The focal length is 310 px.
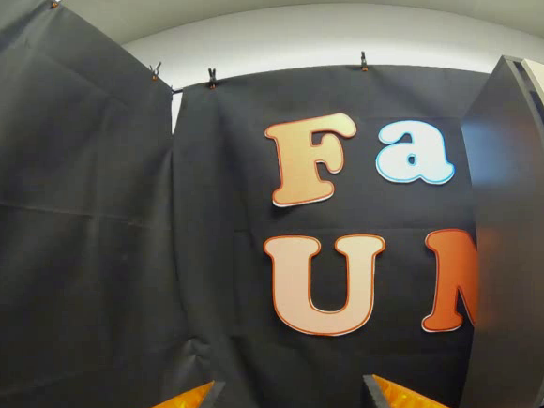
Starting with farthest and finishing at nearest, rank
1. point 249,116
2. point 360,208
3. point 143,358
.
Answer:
point 249,116 → point 360,208 → point 143,358

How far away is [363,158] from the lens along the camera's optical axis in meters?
0.85

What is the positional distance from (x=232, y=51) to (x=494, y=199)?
144.4 centimetres

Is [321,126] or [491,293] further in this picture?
[321,126]

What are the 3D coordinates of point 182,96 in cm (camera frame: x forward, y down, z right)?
(109.3, -49.6, -35.6)

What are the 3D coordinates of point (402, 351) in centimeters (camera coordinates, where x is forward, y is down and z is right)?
(65.2, 43.7, 34.9)

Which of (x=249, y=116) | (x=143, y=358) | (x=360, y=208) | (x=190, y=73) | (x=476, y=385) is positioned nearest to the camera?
(x=476, y=385)

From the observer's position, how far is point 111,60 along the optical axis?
2.278 ft

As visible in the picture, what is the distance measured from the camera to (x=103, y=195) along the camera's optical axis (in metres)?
0.66

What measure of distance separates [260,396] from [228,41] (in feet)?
6.33

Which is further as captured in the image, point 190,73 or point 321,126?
point 190,73

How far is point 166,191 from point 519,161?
3.066 feet

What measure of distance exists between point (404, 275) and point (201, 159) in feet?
2.45

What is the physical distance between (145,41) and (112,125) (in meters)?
1.57

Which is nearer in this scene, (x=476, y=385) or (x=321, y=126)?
(x=476, y=385)

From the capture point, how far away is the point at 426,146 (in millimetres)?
806

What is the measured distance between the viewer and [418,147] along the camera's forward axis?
2.666 ft

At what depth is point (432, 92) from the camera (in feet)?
2.82

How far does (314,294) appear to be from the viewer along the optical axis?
0.79 metres

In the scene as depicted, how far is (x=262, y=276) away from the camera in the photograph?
0.86m

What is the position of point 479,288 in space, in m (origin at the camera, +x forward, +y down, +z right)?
(0.539, 0.202, 0.474)

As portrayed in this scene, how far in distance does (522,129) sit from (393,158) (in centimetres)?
47.9

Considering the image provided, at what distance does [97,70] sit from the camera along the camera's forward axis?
64.2cm
